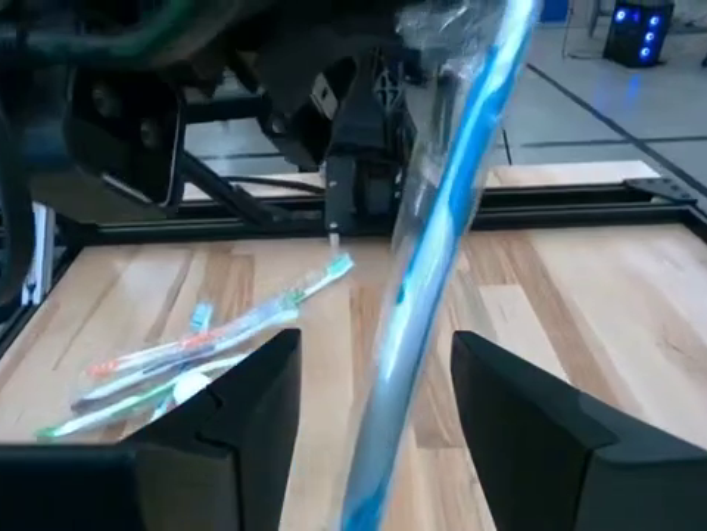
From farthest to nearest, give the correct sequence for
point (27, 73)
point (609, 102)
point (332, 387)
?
point (609, 102)
point (332, 387)
point (27, 73)

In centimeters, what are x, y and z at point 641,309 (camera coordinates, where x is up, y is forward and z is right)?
(-4.1, 46.5, 27.4)

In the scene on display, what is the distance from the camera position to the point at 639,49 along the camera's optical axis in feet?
13.557

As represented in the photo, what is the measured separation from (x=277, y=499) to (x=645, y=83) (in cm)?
475.7

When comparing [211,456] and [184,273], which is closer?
[211,456]

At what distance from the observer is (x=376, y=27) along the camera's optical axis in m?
0.133

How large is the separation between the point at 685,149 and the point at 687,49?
8.263ft

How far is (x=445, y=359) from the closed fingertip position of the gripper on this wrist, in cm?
32.2

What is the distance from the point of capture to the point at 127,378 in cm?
38.0

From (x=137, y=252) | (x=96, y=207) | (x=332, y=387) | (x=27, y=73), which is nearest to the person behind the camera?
(x=27, y=73)

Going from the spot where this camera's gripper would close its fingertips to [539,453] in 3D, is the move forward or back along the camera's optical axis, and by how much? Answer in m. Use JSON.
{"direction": "back", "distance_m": 0.040}

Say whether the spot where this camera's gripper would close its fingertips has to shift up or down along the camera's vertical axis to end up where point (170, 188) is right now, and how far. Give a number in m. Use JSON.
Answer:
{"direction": "up", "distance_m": 0.043}

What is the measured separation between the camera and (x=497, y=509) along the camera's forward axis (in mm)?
84

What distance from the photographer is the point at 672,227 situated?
1.907 ft

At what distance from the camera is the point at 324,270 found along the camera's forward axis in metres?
0.516

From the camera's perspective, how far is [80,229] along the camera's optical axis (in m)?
0.558

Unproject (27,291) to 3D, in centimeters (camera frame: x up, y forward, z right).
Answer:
(-2.7, 48.3, -34.3)

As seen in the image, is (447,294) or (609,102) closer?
(447,294)

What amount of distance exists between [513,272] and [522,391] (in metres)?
0.464

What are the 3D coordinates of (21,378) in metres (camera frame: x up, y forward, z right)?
(-0.098, 0.399, -0.289)

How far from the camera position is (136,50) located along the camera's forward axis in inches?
4.49

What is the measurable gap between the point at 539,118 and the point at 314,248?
3272 mm

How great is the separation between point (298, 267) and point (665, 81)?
4523 millimetres

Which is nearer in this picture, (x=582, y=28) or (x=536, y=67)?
(x=536, y=67)

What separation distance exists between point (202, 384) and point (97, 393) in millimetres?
152

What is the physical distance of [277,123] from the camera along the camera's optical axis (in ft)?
0.627

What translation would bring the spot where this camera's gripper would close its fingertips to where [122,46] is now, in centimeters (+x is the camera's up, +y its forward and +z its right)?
(7.2, 0.3, -6.1)
